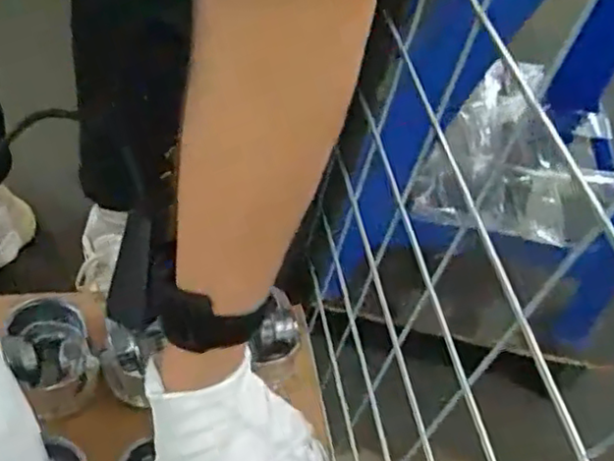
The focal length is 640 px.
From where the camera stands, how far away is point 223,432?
37.3 cm

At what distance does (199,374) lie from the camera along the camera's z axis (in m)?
0.373

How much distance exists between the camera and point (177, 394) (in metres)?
0.366

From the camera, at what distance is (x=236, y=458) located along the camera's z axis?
0.376 m

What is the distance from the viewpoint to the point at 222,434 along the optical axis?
37.2 centimetres

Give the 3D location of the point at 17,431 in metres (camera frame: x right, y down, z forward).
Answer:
(-0.171, 0.117, 0.342)

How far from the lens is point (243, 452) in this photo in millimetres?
379

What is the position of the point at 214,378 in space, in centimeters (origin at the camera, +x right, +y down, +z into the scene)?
(-5.7, 9.0, 37.5)

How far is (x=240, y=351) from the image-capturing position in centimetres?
38.4

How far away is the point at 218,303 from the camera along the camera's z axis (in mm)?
331

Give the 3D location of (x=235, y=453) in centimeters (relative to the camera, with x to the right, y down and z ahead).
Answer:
(-4.4, 13.8, 37.6)

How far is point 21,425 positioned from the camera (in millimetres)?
346
